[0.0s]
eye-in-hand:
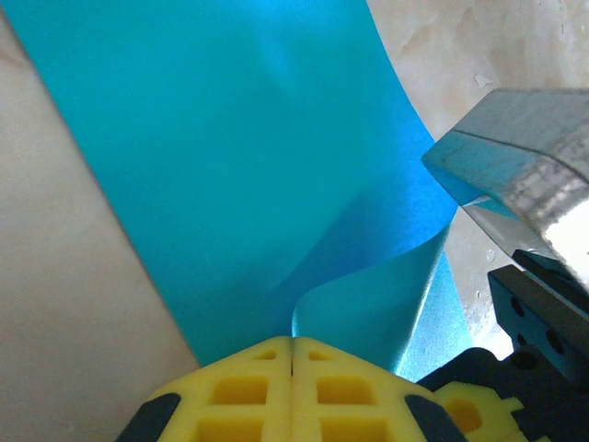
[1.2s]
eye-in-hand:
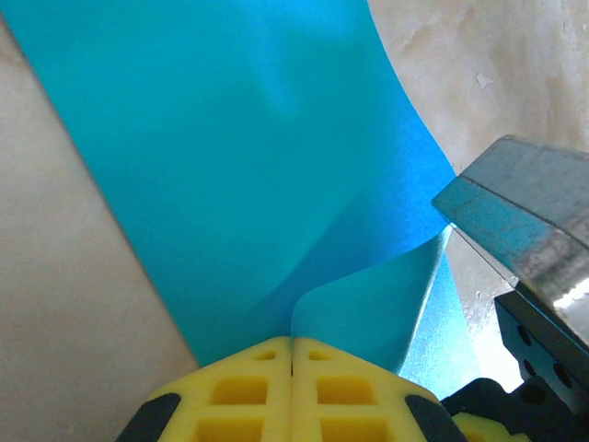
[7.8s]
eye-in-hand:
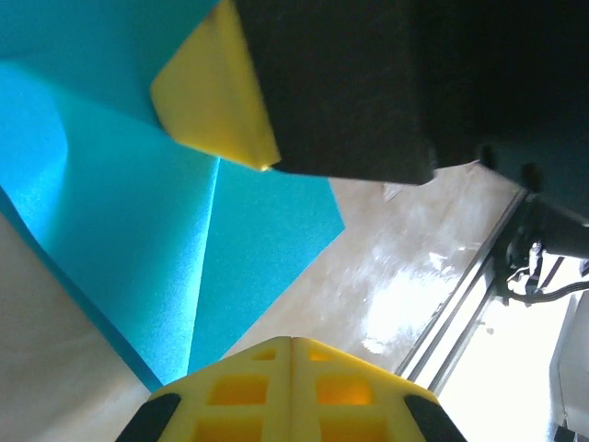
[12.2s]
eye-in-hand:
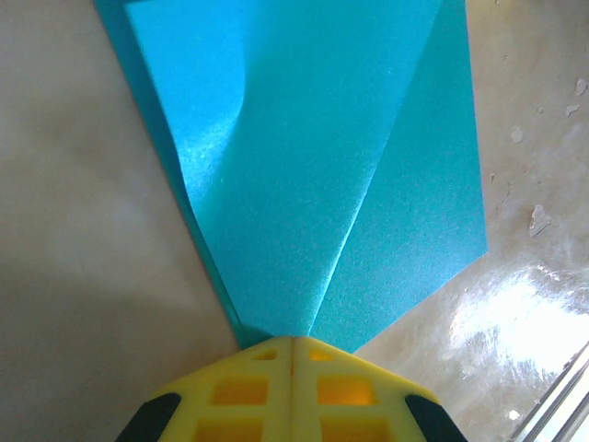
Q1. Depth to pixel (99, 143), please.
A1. About 6 centimetres.

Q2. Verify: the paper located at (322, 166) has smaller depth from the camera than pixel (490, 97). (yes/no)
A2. Yes.

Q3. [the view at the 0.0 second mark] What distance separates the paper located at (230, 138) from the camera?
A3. About 9 centimetres.

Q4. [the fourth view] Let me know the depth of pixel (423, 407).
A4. About 6 centimetres.

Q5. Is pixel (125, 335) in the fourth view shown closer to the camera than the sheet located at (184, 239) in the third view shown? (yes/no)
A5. Yes.

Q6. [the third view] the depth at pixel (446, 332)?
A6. About 25 centimetres.

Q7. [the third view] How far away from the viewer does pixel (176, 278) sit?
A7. About 11 centimetres.

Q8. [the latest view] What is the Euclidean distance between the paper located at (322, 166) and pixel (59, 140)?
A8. About 6 centimetres.

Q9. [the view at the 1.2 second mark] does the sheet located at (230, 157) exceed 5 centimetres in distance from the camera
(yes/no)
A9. Yes.

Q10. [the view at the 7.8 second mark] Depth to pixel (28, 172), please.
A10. About 8 centimetres.

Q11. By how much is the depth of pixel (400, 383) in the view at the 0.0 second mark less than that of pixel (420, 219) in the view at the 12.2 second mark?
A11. 4 centimetres.

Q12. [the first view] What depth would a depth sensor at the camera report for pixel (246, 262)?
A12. About 9 centimetres.

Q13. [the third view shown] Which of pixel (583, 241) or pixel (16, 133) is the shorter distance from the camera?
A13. Pixel (16, 133).

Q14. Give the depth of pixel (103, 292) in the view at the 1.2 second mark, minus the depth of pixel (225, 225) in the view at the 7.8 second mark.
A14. -5 centimetres.

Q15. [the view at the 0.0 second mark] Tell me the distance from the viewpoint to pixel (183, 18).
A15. About 8 centimetres.

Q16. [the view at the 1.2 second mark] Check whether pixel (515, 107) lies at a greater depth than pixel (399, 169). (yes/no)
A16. Yes.

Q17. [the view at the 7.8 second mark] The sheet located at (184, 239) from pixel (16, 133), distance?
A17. About 5 centimetres.

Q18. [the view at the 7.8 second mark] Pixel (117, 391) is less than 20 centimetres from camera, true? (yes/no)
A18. Yes.

